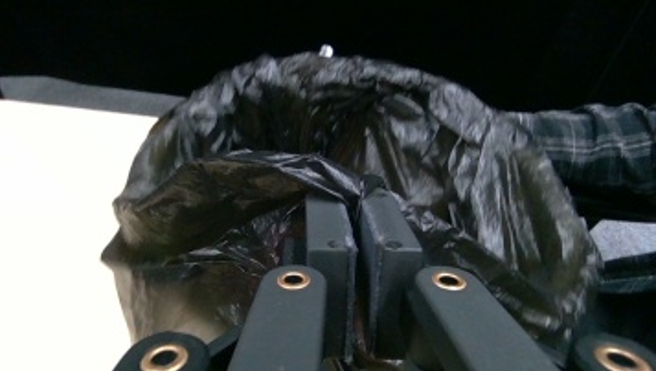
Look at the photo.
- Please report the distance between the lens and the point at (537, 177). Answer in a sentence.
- The depth is 0.22 metres.
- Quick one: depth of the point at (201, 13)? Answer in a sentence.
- It's roughly 1.37 metres from the lens.
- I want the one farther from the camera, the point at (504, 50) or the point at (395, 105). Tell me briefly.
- The point at (504, 50).
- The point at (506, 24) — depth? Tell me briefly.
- 1.27 metres or so.
